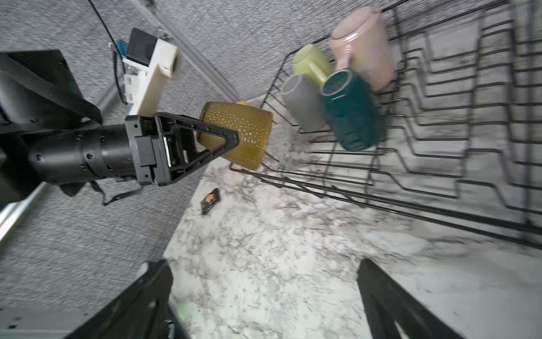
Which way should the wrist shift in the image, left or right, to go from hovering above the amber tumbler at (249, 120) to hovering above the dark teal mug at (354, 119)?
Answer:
Right
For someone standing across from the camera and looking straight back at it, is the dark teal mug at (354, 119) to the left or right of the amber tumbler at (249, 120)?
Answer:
Left
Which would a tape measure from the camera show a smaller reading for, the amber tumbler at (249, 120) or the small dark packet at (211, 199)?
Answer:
The amber tumbler
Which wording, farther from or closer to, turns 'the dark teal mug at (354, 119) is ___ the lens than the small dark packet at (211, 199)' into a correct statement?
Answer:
Closer to
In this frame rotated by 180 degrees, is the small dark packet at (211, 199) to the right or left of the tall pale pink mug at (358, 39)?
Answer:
Right
